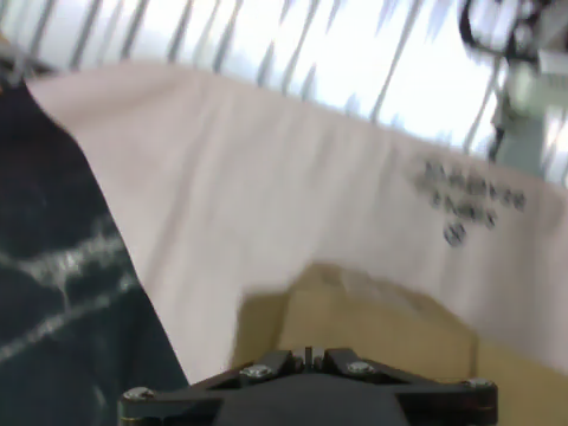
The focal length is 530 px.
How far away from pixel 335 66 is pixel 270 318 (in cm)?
24.4

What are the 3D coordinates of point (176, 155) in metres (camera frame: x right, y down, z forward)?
(-0.090, -0.049, 0.458)

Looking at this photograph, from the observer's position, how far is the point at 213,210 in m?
0.45

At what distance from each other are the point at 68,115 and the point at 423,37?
298mm

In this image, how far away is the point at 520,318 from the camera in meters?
0.42

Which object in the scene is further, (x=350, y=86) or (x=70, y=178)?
(x=70, y=178)

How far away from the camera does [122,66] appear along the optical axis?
0.45 metres

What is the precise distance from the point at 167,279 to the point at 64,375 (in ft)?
0.40

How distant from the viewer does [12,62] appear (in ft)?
1.44

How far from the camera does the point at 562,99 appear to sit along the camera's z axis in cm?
24.2

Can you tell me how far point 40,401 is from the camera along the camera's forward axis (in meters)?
0.48

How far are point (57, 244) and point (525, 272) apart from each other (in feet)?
1.29

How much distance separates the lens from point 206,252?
17.94 inches

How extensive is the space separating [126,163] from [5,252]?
13.2 cm

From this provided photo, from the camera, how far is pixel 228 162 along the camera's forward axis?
452mm

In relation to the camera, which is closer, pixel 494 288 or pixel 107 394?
pixel 494 288

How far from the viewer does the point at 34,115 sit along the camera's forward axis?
0.44 meters

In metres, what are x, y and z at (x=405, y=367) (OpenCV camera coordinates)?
(0.066, 0.084, 0.290)

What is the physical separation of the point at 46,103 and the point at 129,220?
0.368 ft

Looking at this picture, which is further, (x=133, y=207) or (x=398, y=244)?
(x=133, y=207)

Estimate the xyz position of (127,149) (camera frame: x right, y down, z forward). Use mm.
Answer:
(-133, -54, 465)
